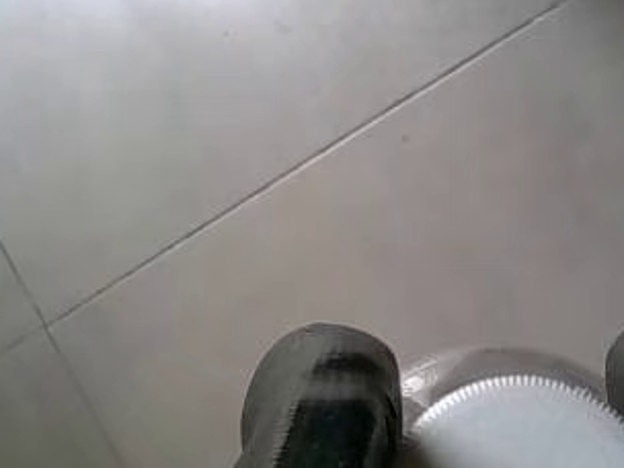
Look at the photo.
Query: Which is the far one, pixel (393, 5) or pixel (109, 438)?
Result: pixel (109, 438)
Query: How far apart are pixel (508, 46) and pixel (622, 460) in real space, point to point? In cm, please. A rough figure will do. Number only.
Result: 58
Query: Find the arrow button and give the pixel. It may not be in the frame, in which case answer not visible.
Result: not visible
